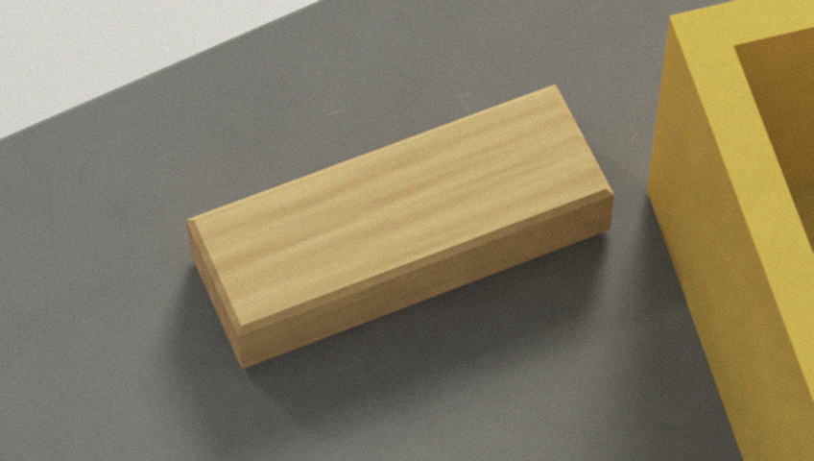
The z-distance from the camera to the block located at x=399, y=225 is 0.675 meters.
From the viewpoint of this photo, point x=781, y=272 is 0.605 meters away.
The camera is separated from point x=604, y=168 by 0.705 meters.
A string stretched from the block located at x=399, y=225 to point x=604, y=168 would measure 0.059 meters.
